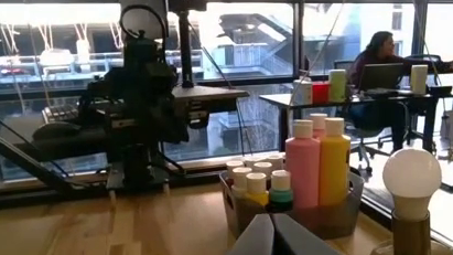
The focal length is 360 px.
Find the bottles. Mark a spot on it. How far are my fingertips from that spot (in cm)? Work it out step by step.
Where the fingertips would meet: pixel (277, 226), depth: about 10.9 cm
Bottles: pixel (316, 165), depth: about 50.8 cm
Forward = object depth - fingertip depth = 50.8 - 10.9 = 39.9 cm
Right of the fingertips: about 9.5 cm
Down from the fingertips: about -1.9 cm
Straight-line distance = sqrt(forward^2 + right^2 + down^2) = sqrt(39.9^2 + 9.5^2 + (-1.9)^2) = 41.1 cm
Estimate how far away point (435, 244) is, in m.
0.431
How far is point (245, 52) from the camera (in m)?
3.592
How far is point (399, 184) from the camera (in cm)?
37.5
